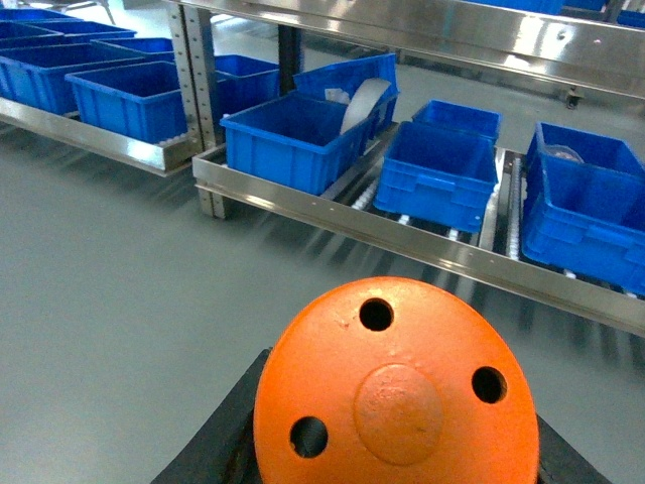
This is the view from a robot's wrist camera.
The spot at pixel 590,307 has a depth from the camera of 1043 millimeters.
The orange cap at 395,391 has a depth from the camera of 66 millimeters.
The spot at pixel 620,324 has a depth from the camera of 1035 millimeters.
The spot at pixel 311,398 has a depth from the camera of 67 millimeters.
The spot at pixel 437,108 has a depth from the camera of 1864 millimeters.
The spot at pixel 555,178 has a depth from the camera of 1365 millimeters.
